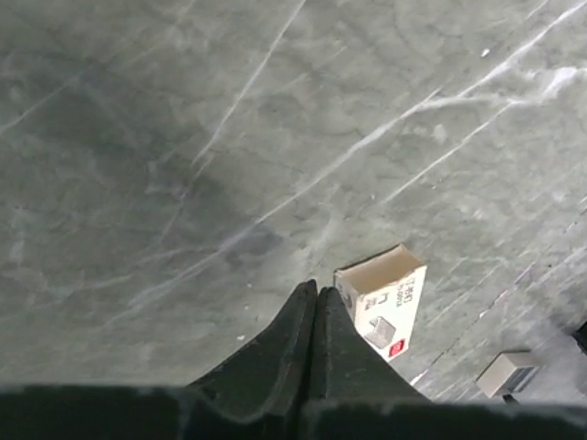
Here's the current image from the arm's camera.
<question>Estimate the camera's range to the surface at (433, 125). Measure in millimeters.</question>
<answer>173 mm</answer>
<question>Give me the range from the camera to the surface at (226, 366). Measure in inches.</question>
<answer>3.5 in</answer>
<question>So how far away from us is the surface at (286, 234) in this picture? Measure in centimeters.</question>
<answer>17.1 cm</answer>
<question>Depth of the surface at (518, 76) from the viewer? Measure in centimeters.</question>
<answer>17.9 cm</answer>
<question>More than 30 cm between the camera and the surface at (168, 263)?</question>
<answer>no</answer>
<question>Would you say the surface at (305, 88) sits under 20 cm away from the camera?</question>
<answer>yes</answer>
